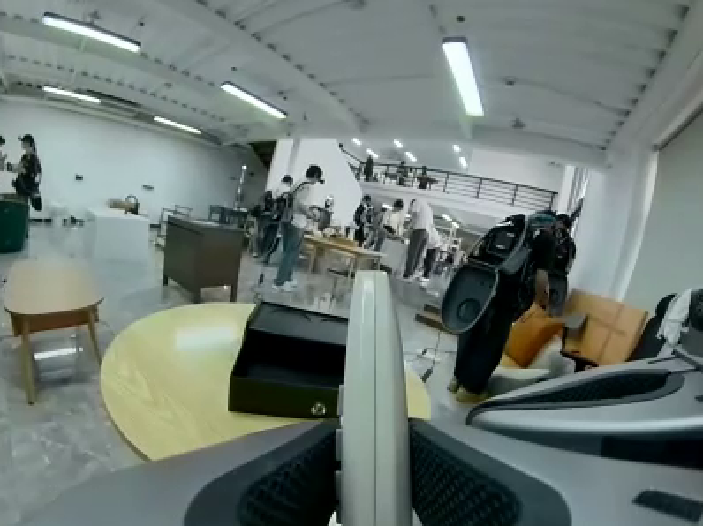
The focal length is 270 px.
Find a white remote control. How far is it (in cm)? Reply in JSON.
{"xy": [375, 401], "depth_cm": 9.5}
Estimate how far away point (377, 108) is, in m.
3.928
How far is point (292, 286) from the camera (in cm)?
374.4
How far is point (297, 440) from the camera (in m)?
0.087
